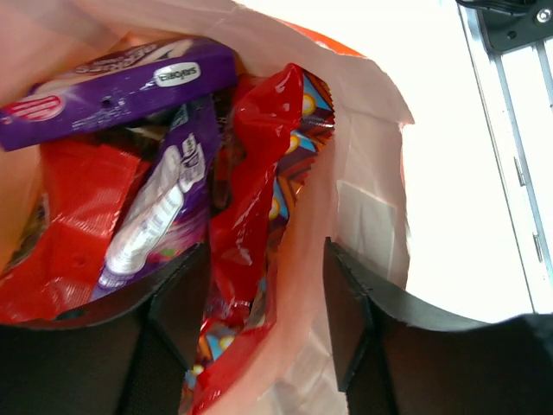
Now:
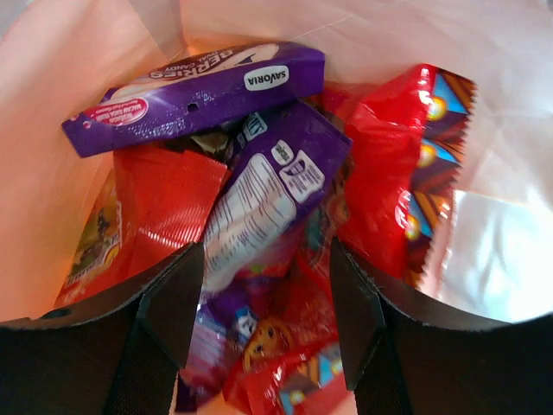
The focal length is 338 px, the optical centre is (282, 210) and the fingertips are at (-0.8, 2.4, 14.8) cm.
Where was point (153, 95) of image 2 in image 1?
[68, 92]
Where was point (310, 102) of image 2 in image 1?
[219, 96]
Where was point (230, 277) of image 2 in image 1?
[141, 260]
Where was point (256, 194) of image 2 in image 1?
[162, 185]
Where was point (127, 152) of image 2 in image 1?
[51, 146]
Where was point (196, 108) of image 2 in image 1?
[110, 104]
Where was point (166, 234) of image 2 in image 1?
[84, 223]
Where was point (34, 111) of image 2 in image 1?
out of view
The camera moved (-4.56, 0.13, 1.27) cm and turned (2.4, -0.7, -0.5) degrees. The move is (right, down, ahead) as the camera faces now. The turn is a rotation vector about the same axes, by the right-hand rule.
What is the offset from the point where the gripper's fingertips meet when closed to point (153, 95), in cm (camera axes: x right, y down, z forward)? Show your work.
In image 1: (68, 92)
Lens distortion: small
Corrected for the turn = (68, 92) rotated by (-2.4, 0.7, 0.5) degrees = (78, 107)
Disparity in x = 78 − 153 = -75 px
Pixels from centre = 78 − 282 = -204 px
Depth = (focal length × move right − pixels from centre × move ahead) ÷ disparity = (338 × (-4.56) − (-204) × 1.27) ÷ (-75) = (-1541.28 − (-259.08)) ÷ (-75) = -1282.2 ÷ (-75) = 17.1 cm
Right of the camera = (x − centre x) × depth ÷ focal length = (153 − 282) × 17.1 ÷ 338 = -6.5 cm
Down from the camera = (y − centre y) × depth ÷ focal length = (95 − 210) × 17.1 ÷ 338 = -5.8 cm
From the fingertips = (right, down, depth) − fingertips = (-6.5, -5.8, 17.1) − (-0.8, 2.4, 14.8) = (-5.7, -8.2, 2.3) cm
Between the fingers? no
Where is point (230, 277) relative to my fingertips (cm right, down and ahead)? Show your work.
In image 1: (141, 260)
Lens distortion: small
Corrected for the turn = (141, 260) rotated by (-2.4, 0.7, 0.5) degrees = (144, 273)
Disparity in x = 144 − 230 = -86 px
Pixels from centre = 144 − 282 = -138 px
Depth = (focal length × move right − pixels from centre × move ahead) ÷ disparity = (338 × (-4.56) − (-138) × 1.27) ÷ (-86) = (-1541.28 − (-175.26)) ÷ (-86) = -1366.02 ÷ (-86) = 15.9 cm
Right of the camera = (x − centre x) × depth ÷ focal length = (230 − 282) × 15.9 ÷ 338 = -2.4 cm
Down from the camera = (y − centre y) × depth ÷ focal length = (277 − 210) × 15.9 ÷ 338 = 3.2 cm
From the fingertips = (right, down, depth) − fingertips = (-2.4, 3.2, 15.9) − (-0.8, 2.4, 14.8) = (-1.6, 0.8, 1.1) cm
Between the fingers? maybe
